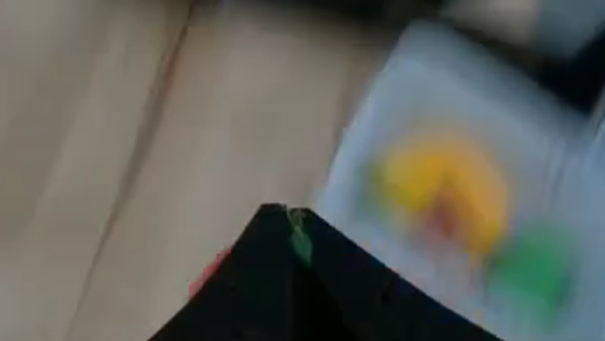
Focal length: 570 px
closest between the surface at 460,93 and the surface at 135,144 ... surface at 135,144
further back: the surface at 299,25 or the surface at 111,167 ... surface at 299,25
lens-to-surface at 474,97 distance (cm) ... 44
